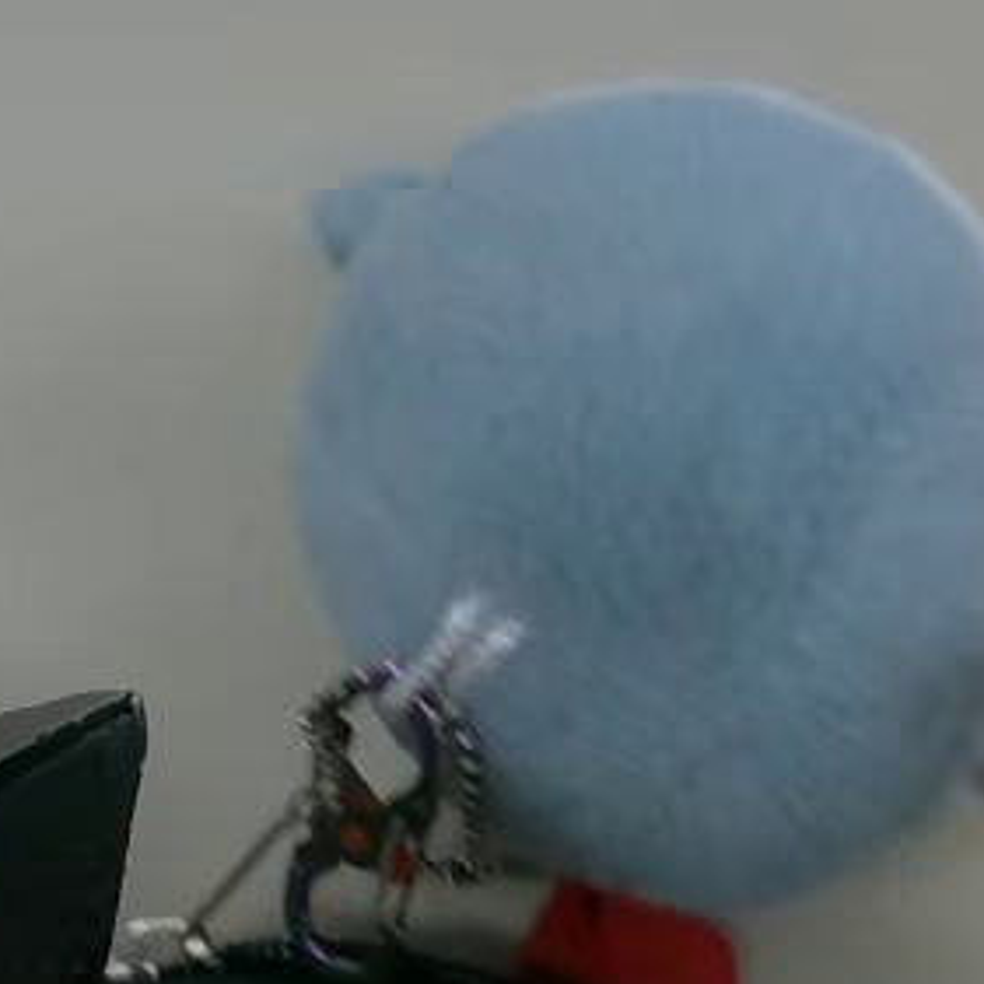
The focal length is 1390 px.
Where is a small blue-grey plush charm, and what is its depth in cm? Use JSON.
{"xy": [681, 386], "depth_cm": 11.8}
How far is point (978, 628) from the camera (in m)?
0.118
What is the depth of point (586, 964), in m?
0.151
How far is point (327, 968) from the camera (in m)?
0.152
